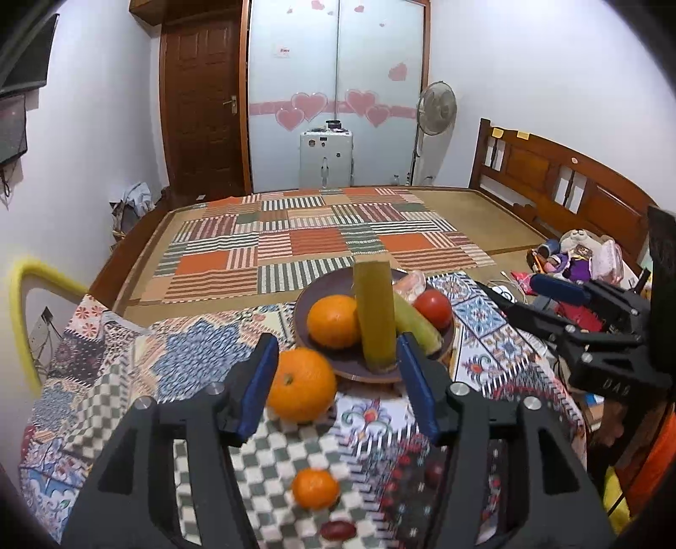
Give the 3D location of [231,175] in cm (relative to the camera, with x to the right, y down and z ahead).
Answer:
(-111.6, -101.3, 239.7)

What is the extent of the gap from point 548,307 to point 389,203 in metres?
0.85

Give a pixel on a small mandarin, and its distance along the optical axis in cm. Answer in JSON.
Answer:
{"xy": [316, 489], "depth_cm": 14.0}

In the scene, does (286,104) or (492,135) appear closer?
(492,135)

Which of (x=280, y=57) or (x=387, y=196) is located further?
(x=280, y=57)

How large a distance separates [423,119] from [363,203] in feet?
3.02

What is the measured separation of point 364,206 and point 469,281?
82.2 cm

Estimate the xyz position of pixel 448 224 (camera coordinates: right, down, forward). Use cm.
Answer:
(47.6, -20.7, 104.3)

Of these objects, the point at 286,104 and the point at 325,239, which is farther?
the point at 286,104

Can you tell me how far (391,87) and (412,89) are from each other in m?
0.21

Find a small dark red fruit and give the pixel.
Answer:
(337, 530)

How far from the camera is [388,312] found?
0.24 m

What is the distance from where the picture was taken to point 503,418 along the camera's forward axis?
0.207 ft

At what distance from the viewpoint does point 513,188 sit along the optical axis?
123.1 centimetres

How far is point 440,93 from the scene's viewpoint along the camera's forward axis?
4.599 feet

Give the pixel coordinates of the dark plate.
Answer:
[304,315]

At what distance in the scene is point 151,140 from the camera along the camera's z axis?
1.84 metres

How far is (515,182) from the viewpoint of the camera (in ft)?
3.95

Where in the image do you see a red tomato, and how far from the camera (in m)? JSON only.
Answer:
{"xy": [433, 308], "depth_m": 0.276}

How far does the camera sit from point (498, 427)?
0.202 ft

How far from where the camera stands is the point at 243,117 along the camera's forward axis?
159.8 cm

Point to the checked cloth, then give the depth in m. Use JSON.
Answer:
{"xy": [271, 460], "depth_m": 0.179}
